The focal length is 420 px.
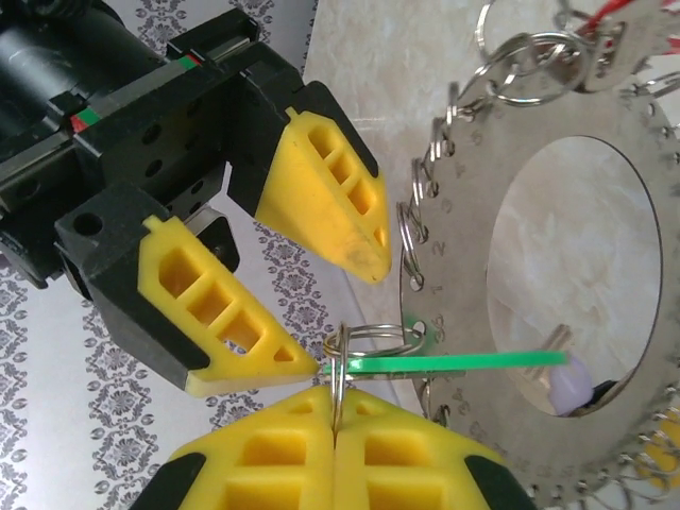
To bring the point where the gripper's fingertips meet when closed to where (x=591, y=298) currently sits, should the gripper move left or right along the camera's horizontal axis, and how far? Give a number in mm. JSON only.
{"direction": "right", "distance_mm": 173}

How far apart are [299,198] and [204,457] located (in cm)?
9.9

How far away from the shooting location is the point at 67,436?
1.615ft

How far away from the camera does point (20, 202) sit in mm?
103

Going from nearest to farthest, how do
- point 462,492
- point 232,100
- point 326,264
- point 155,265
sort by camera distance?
point 462,492 → point 155,265 → point 232,100 → point 326,264

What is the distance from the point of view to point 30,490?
45.7 cm

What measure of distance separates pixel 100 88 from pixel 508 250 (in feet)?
1.016

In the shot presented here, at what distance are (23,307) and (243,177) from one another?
1.843 ft

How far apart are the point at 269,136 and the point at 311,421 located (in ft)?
0.310

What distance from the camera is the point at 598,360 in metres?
0.282

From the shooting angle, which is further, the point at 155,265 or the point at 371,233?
the point at 371,233

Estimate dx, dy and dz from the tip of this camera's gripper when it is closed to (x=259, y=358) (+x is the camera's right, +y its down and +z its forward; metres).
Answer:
(-0.020, -0.008, 0.017)

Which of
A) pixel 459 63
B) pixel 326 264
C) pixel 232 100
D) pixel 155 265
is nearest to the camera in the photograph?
pixel 155 265

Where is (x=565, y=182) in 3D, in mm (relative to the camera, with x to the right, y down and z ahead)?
(159, -52, 283)

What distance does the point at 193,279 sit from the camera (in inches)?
4.39

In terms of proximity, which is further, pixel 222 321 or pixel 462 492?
pixel 222 321

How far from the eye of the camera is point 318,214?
14.7cm

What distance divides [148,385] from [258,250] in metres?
0.261

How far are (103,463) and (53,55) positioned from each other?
0.513m

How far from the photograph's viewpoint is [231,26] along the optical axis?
135 millimetres

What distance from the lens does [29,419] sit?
1.617 ft

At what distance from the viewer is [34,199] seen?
10.7cm

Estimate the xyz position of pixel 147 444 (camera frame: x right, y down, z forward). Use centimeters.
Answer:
(-22.7, 22.7, 50.6)

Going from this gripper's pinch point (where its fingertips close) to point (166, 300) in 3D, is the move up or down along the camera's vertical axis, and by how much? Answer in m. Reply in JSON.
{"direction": "up", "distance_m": 0.024}

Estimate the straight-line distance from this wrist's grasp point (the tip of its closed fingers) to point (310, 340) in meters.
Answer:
0.539

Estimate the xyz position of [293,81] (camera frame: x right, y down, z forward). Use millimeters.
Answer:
(-13, -57, 133)
